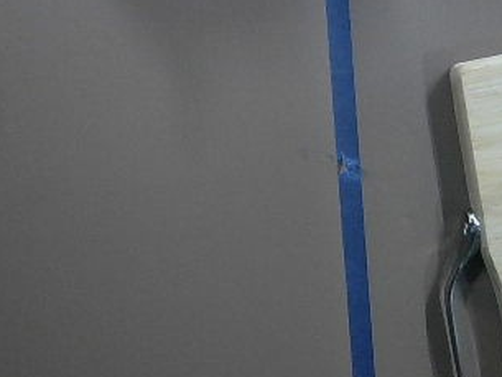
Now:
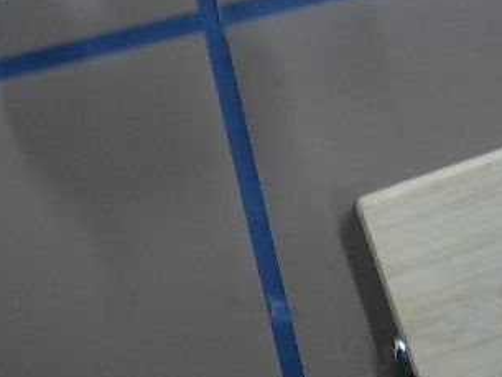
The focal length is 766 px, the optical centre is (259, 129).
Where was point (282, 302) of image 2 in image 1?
[354, 160]
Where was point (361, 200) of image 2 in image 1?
[458, 65]
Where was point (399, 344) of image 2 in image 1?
[471, 219]
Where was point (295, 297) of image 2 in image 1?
[369, 157]
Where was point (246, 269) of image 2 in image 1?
[322, 121]
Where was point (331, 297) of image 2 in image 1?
[407, 163]
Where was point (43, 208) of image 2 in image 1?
[118, 27]
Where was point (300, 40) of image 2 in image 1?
out of view
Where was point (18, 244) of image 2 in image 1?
[87, 62]
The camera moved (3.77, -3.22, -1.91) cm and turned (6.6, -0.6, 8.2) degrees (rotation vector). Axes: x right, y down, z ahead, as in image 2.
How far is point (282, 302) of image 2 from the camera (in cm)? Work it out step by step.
Same point in image 1: (354, 160)
Lens distortion: small
Without the rotation = (354, 160) rotated by (-6.6, 0.6, -8.2) degrees = (373, 234)
Shift in x = 373 - 282 = 91 px
Pixels from centre = 373 - 259 = 114 px
Depth = (focal length × move right - pixels from centre × move ahead) / shift = (766 × 3.77 - 114 × (-1.91)) / 91 = (2887.82 - (-217.74)) / 91 = 3105.56 / 91 = 34.1 cm
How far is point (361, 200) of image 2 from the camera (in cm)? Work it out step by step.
Same point in image 1: (458, 65)
Lens distortion: small
Without the rotation = (458, 65) rotated by (-6.6, 0.6, -8.2) degrees = (461, 125)
Shift in x = 461 - 361 = 100 px
Pixels from centre = 461 - 259 = 202 px
Depth = (focal length × move right - pixels from centre × move ahead) / shift = (766 × 3.77 - 202 × (-1.91)) / 100 = (2887.82 - (-385.82)) / 100 = 3273.64 / 100 = 32.7 cm
